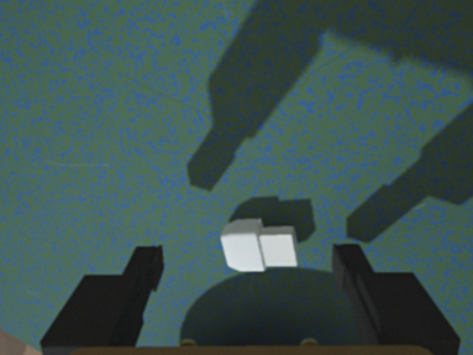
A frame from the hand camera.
Q1. Measure how far the plug is from the gripper's fingertips. Give it in inches.
A1. approx. 0.3 inches

Q2. Estimate how much forward motion is left before the fingertips draw level with the point at (256, 278). Give it in inches.
A2. approx. 0.8 inches

Q3. what's the side-to-side gap from the fingers to the point at (256, 278)
Give it in inches.
A3. 0.2 inches right

Q4. To line the tool tip up with the point at (256, 278), do you move up or down in the image?
A4. down

